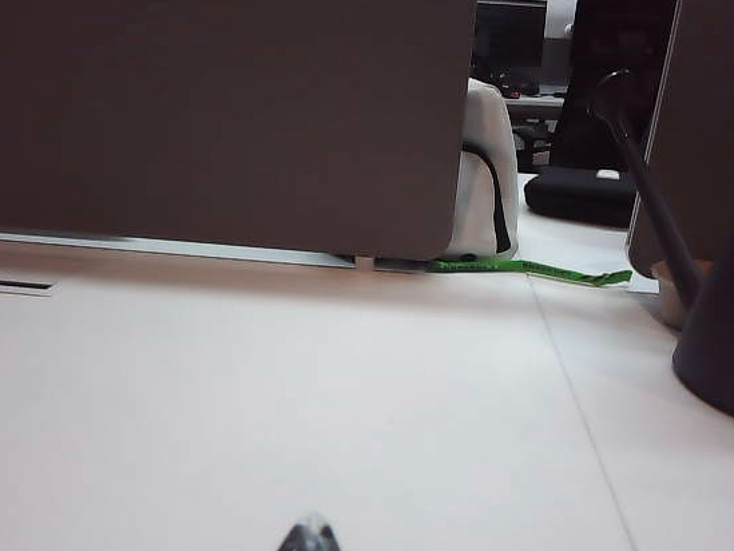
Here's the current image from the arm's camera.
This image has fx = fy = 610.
From the camera, how far is point [126, 185] (cm)? -> approximately 72.4 cm
Point [674, 383] is it farther from camera than the green strip at pixel [530, 269]? -> no
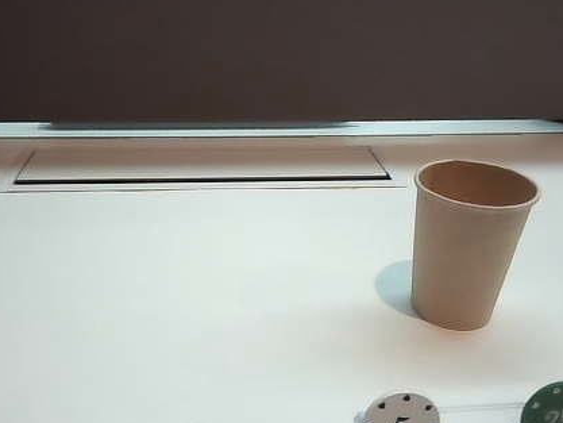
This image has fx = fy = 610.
From the camera, how far is the tan paper cup at pixel [469, 243] (cm)? -> approximately 36.6 cm
Point [335, 358] is it farther from camera than point [249, 275]? -> no
